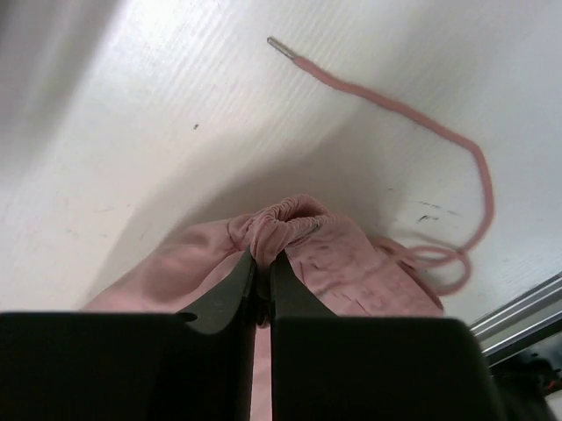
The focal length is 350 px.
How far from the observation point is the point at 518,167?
0.231 metres

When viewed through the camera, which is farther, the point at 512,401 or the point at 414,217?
the point at 512,401

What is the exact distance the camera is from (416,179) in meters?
0.239

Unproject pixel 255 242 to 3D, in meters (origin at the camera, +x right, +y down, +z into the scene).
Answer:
(-0.010, 0.010, 0.133)

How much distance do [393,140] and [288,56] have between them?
8.6cm

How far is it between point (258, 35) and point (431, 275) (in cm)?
22.7

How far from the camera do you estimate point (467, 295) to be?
11.75 inches

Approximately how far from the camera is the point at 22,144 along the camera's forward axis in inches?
9.28

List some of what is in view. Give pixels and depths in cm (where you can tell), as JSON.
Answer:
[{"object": "gathered waistband", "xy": [281, 219]}, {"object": "thin pink drawstring", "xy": [413, 114], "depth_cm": 21.5}]

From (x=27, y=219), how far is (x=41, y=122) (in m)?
0.091

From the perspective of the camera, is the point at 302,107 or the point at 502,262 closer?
the point at 302,107

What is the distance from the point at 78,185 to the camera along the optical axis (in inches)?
9.95

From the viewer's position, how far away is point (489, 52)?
0.194m

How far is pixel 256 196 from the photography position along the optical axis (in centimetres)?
25.3

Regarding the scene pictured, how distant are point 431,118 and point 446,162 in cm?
3.4

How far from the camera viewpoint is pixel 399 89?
0.207 metres

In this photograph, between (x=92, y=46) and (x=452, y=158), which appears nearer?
(x=92, y=46)

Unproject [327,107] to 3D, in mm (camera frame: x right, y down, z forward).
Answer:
(29, -68, 215)
